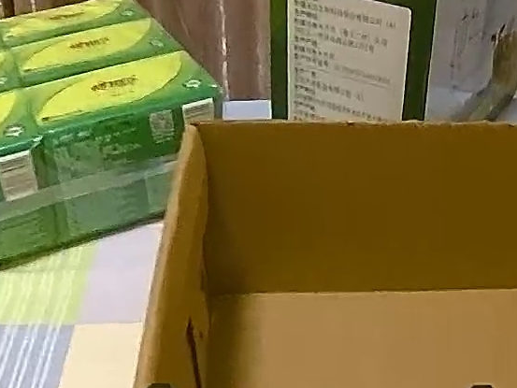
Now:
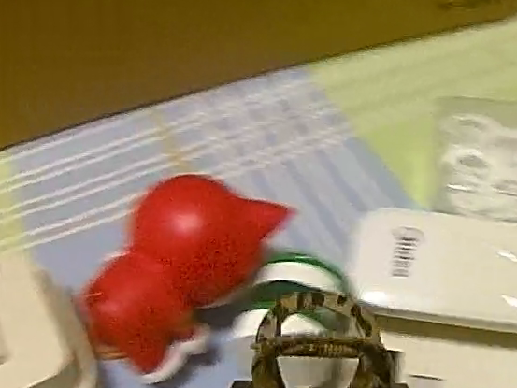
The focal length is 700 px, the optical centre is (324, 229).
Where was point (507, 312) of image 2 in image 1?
out of view
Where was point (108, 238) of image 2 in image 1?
out of view
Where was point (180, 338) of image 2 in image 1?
out of view
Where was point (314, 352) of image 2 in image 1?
out of view
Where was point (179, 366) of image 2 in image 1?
out of view
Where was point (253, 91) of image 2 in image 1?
out of view
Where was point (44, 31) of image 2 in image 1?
out of view
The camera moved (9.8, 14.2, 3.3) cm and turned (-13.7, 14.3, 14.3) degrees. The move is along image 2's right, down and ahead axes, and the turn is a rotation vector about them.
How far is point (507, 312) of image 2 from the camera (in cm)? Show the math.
In image 1: out of view, so can't triangulate
Estimated depth ≈ 21.5 cm
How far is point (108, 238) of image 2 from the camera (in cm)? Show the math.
In image 1: out of view, so can't triangulate
Estimated depth ≈ 26.0 cm
